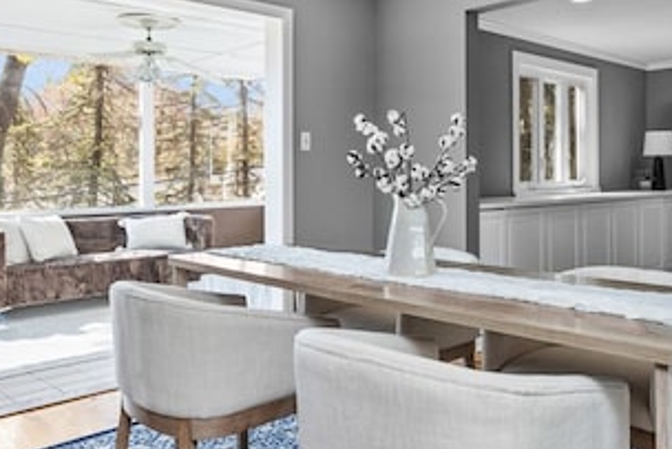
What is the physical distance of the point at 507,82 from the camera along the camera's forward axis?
574 cm

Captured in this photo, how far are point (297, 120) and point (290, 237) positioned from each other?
0.73 meters

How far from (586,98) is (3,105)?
5650 mm

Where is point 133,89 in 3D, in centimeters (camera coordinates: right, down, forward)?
(-213, -145, 757)

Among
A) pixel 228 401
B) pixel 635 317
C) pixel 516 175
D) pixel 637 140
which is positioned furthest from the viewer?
pixel 637 140

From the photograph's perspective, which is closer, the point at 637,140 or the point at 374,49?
the point at 374,49

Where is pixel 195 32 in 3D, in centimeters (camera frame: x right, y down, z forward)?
(-121, -169, 615)

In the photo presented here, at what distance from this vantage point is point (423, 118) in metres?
4.46

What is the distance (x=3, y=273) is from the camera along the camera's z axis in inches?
220

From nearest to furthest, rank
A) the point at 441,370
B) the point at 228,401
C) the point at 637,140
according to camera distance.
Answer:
the point at 441,370, the point at 228,401, the point at 637,140

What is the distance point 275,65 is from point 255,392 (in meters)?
2.67

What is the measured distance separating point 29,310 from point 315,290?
4.54 meters

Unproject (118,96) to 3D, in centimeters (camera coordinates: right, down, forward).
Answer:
(-226, -136, 747)

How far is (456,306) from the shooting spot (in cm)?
180

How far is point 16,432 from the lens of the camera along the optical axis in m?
3.17

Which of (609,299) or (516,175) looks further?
(516,175)

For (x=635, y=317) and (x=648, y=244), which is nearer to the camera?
(x=635, y=317)

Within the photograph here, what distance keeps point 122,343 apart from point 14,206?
5296 mm

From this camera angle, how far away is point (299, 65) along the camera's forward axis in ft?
14.2

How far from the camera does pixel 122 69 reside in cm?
747

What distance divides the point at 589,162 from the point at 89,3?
15.7 feet

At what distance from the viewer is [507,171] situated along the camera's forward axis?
5.60 metres

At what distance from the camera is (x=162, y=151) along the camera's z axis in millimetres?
7733
